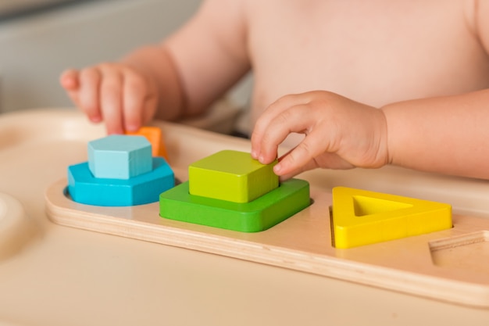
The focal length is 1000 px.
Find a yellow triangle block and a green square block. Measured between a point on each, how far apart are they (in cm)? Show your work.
Yellow triangle block: pixel (383, 216), depth ≈ 52.1 cm
Green square block: pixel (236, 210), depth ≈ 52.6 cm
Gap in the image plane ≈ 7.7 cm
Depth gap = 52.6 − 52.1 = 0.5 cm
Total distance = √(gap in the image plane² + depth gap²) = √(7.7² + 0.5²) = 7.7 cm
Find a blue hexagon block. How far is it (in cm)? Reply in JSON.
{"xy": [119, 187], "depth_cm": 56.6}
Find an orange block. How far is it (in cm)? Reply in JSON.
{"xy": [153, 140], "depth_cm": 66.3}
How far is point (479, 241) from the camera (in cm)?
52.6
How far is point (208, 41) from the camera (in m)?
0.86
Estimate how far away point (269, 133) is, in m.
0.57
